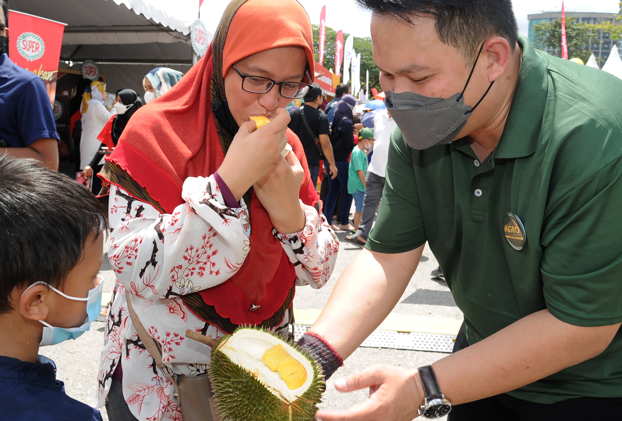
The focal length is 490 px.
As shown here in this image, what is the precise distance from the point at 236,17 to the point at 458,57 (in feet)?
2.34

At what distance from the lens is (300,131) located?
285 inches

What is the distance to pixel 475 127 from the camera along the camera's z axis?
149cm

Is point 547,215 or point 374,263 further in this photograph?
point 374,263

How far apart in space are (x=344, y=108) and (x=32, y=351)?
23.8ft

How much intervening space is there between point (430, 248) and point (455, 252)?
0.11 metres

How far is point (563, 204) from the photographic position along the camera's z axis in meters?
1.27

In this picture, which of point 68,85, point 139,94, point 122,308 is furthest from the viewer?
point 139,94

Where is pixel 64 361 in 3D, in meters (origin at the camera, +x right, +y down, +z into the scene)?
(-1.79, 1.10, 3.55)

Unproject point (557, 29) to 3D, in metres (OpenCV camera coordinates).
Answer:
(27.52, -20.20, 55.81)

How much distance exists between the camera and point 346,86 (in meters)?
9.29

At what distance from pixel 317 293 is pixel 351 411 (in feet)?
13.1

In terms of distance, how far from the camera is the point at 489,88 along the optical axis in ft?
4.68

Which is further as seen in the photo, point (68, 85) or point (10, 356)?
point (68, 85)

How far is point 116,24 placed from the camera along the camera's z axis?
1004 cm

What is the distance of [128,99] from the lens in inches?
242

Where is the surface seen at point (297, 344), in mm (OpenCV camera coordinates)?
(-42, 401, 1484)

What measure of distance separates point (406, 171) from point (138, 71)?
42.3 ft

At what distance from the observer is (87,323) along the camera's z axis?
145cm

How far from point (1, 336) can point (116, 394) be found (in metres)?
0.37

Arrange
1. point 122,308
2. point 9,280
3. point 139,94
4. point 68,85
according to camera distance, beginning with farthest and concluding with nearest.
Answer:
point 139,94 > point 68,85 > point 122,308 > point 9,280

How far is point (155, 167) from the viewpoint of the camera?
4.61 ft
